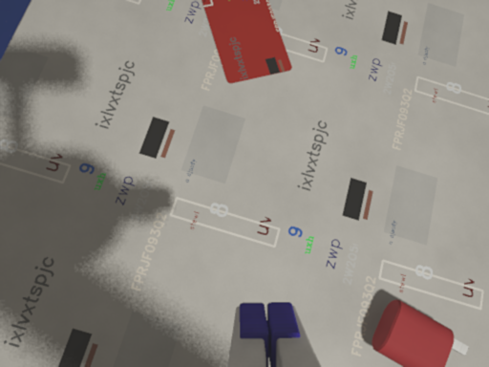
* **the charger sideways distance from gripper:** Right: 4 inches
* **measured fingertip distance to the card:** 10 inches
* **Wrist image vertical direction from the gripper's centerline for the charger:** Down
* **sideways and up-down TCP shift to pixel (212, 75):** Left: 1 inch, up: 3 inches
